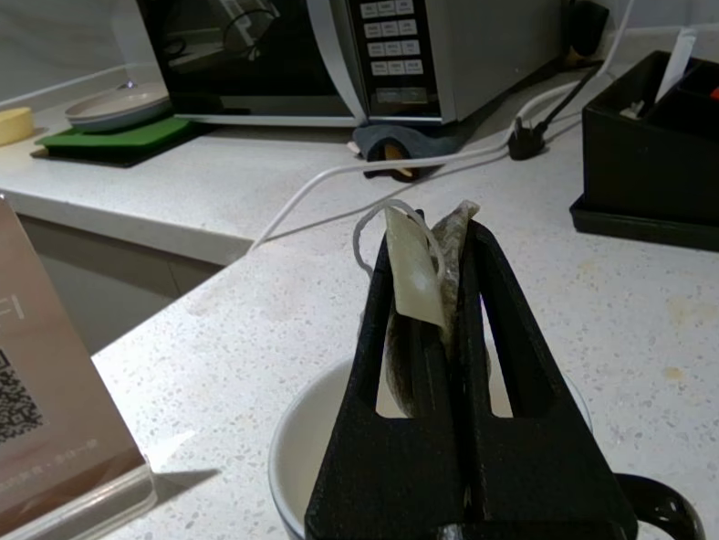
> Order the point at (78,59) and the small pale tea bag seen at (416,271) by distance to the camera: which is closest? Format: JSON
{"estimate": "small pale tea bag seen at (416,271)"}
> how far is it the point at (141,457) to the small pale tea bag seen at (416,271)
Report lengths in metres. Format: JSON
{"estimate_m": 0.252}
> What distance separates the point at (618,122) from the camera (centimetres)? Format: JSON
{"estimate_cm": 36.5}
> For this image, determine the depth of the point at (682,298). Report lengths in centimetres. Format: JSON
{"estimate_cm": 33.6}
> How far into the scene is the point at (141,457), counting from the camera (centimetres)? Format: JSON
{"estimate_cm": 30.0}
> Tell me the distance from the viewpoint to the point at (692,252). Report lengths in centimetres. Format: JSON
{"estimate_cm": 37.3}
